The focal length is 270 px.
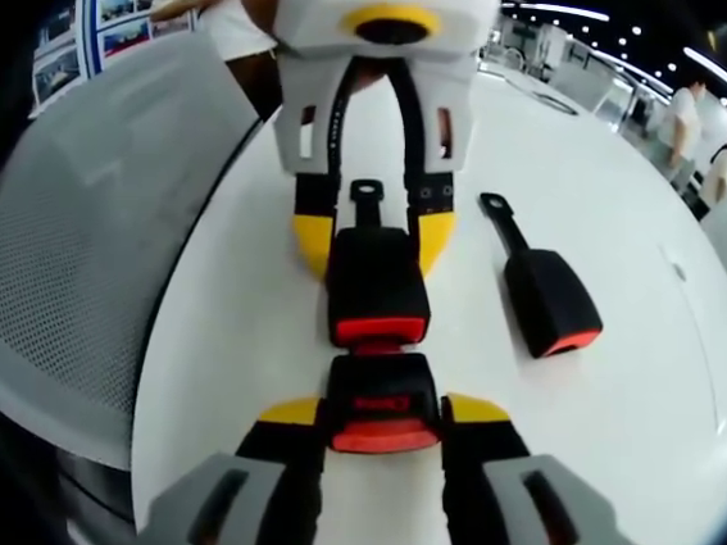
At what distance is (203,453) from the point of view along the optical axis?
10.3 centimetres

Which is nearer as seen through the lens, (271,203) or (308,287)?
(308,287)

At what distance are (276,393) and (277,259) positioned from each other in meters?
0.09

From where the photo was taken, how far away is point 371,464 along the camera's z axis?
107 millimetres

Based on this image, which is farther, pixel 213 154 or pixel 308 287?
pixel 213 154

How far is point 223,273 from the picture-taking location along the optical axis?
6.85 inches

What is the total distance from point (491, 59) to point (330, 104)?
543.2 centimetres

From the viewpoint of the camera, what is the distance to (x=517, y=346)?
0.470 ft

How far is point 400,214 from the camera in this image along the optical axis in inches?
8.27

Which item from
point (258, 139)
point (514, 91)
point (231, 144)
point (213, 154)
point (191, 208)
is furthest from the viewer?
point (514, 91)

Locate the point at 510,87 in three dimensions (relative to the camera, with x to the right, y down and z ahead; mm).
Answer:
(468, -603, 630)

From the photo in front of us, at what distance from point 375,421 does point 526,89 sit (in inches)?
42.43

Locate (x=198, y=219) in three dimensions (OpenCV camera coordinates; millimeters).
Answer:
(-158, -51, 221)

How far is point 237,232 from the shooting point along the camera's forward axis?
0.649 feet

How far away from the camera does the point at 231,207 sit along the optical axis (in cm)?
21.8

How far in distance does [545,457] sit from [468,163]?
0.939ft

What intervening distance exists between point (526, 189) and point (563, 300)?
170 millimetres

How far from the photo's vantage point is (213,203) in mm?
223

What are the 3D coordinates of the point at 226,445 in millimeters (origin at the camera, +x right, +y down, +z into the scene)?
(-73, 90, 108)

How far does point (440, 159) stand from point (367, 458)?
153 millimetres

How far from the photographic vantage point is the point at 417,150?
0.13 meters

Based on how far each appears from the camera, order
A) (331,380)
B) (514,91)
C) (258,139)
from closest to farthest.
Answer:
1. (331,380)
2. (258,139)
3. (514,91)

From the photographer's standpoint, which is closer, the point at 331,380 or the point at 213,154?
the point at 331,380
